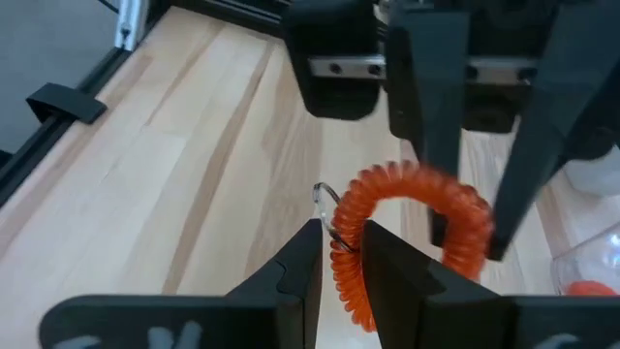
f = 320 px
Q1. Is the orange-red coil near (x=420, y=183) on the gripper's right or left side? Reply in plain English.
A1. The orange-red coil near (x=420, y=183)? right.

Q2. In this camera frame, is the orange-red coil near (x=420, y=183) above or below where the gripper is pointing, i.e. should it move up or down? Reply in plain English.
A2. It's up.

